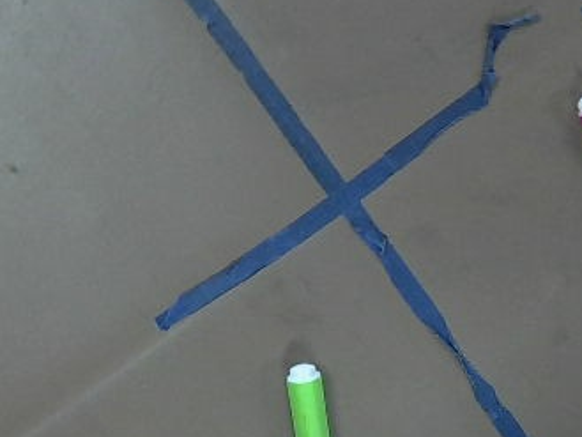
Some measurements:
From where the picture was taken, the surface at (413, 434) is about 373 mm away.
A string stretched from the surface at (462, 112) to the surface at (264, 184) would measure 95 mm.
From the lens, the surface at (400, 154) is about 368 mm away.
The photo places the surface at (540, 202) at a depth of 369 mm.
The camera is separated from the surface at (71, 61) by 368 mm.
